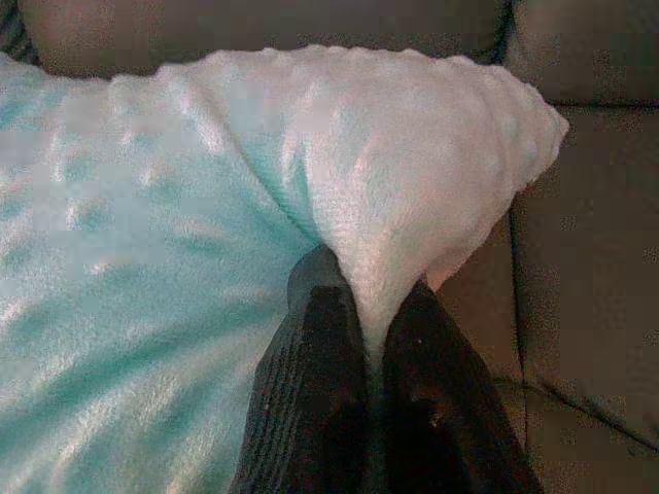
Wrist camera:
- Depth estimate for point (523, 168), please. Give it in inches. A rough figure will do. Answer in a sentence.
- From the viewpoint of this photo, point (523, 168) is 5 in away.
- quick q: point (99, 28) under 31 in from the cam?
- yes
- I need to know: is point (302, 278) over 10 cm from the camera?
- no
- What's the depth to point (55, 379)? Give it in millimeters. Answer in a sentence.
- The camera sees point (55, 379) at a depth of 82 mm.
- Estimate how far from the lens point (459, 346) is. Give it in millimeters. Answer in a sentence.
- Point (459, 346) is at a depth of 67 mm.
